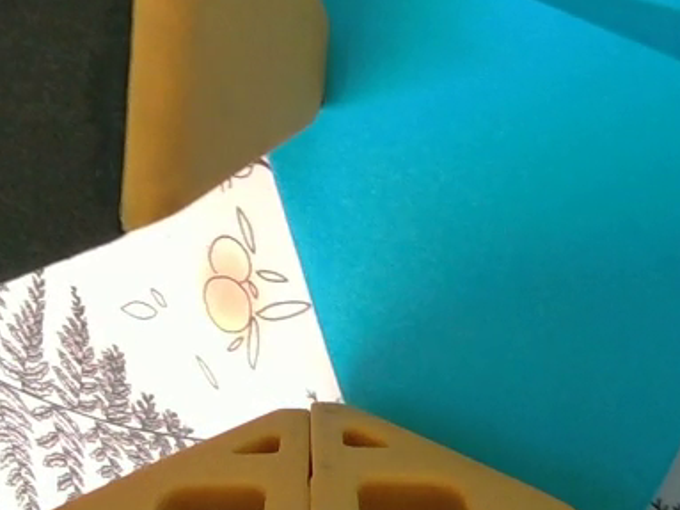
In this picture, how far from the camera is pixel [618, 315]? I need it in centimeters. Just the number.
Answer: 7.9
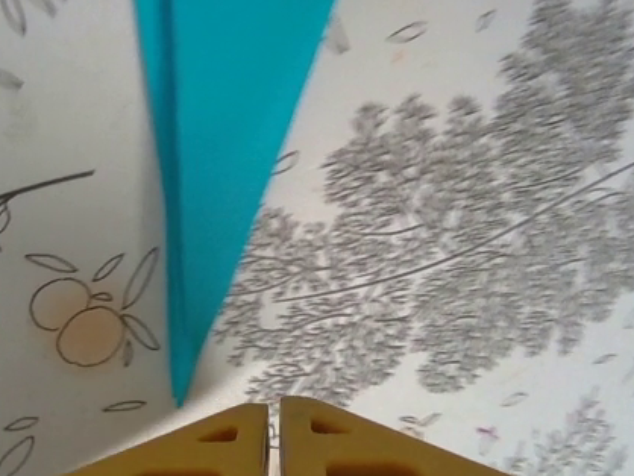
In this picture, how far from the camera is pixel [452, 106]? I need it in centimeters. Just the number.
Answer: 11.7
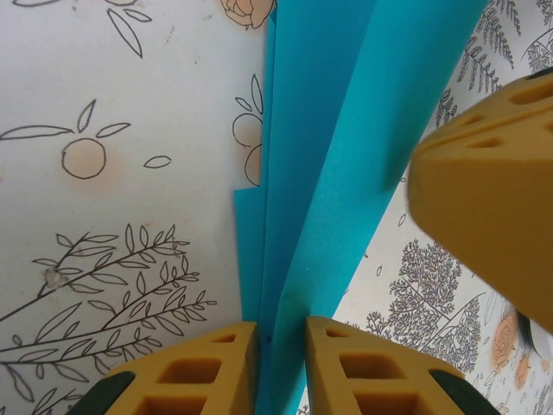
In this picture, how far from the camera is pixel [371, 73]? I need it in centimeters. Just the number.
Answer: 8.0
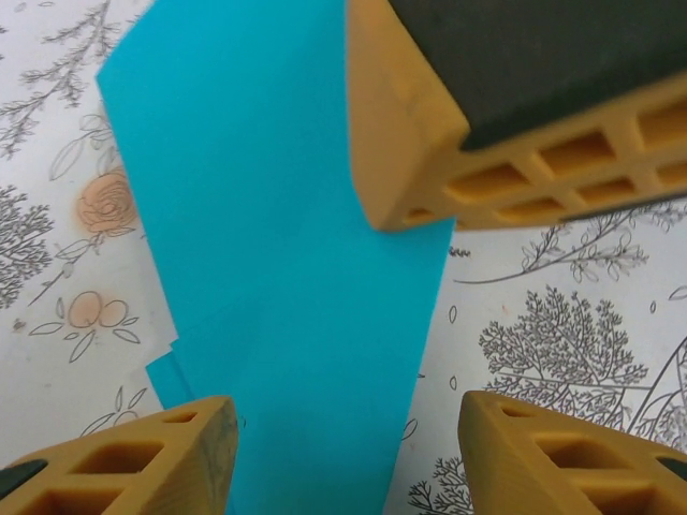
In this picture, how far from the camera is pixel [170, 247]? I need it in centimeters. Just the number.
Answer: 13.3
